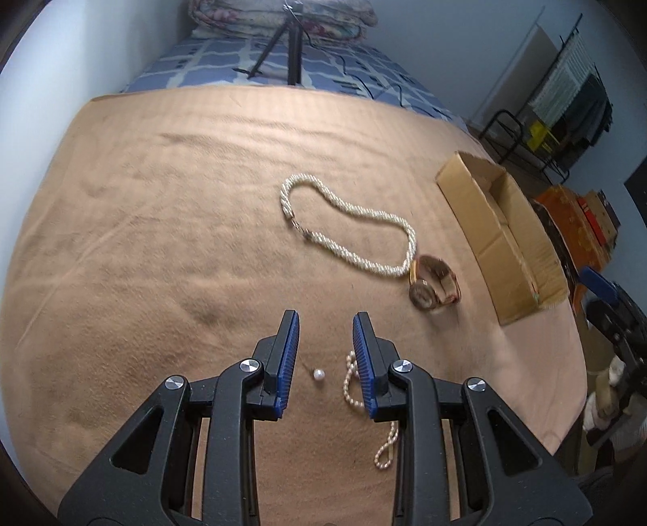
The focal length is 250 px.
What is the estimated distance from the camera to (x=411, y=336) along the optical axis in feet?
0.70

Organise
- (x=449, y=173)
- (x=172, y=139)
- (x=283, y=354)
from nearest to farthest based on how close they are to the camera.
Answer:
1. (x=283, y=354)
2. (x=172, y=139)
3. (x=449, y=173)

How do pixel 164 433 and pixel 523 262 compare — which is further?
pixel 523 262

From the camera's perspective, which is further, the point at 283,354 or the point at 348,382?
the point at 348,382

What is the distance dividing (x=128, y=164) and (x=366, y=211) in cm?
29.7

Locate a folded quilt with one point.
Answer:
[239, 18]

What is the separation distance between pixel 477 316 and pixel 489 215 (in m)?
0.12

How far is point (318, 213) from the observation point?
259 mm

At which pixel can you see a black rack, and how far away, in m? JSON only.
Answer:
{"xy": [521, 134], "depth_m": 1.238}

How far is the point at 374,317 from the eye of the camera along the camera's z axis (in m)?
0.21

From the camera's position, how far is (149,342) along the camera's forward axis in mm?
149

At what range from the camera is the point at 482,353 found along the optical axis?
224mm

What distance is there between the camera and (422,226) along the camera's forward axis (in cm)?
29.6

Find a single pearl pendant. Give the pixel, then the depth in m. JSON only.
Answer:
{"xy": [319, 374], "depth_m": 0.175}

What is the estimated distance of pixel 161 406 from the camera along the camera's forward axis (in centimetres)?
5.4

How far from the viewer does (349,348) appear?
195 millimetres

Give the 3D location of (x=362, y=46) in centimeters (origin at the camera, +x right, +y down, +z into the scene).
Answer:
(22.3, -118.8, 103.5)

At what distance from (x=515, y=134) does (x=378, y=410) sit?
2.30 m

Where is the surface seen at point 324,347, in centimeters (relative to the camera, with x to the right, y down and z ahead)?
(0.1, 7.3, 19.0)

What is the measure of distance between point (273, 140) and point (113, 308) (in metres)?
0.27

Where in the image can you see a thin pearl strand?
(347, 389)

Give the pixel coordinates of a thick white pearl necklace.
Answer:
(347, 226)

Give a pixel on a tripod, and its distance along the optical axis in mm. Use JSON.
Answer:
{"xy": [293, 53], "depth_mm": 358}
